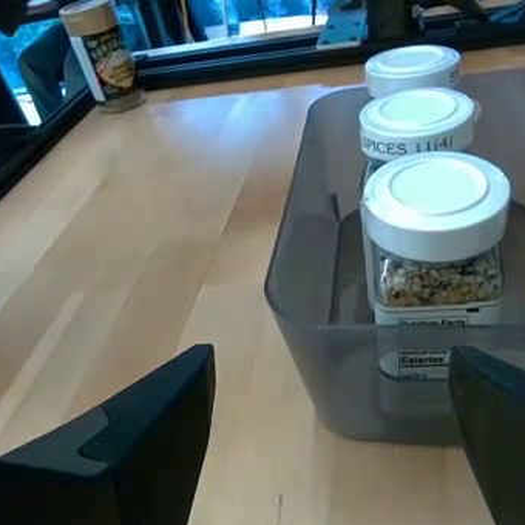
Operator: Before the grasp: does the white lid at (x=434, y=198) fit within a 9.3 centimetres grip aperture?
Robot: Yes.
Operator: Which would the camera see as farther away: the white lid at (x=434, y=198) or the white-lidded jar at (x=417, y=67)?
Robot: Probably the white-lidded jar.
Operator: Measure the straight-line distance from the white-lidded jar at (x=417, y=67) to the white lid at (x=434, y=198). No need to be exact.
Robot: Roughly 11 centimetres in a straight line.
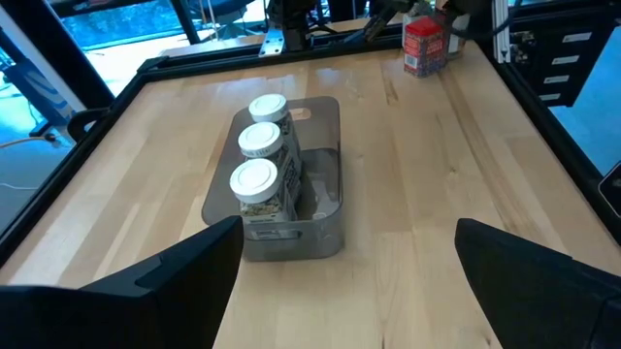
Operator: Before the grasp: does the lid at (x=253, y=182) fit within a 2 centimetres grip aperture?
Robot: No.
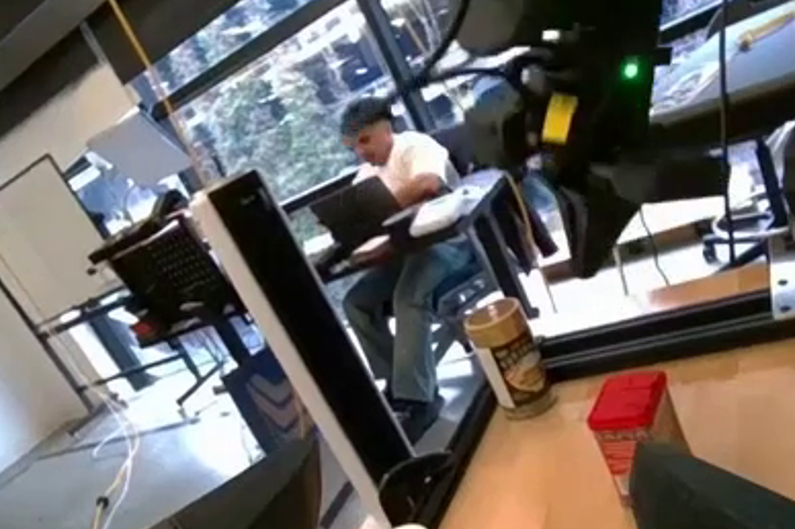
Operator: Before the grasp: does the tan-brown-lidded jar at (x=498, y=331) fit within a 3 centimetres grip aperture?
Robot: No.
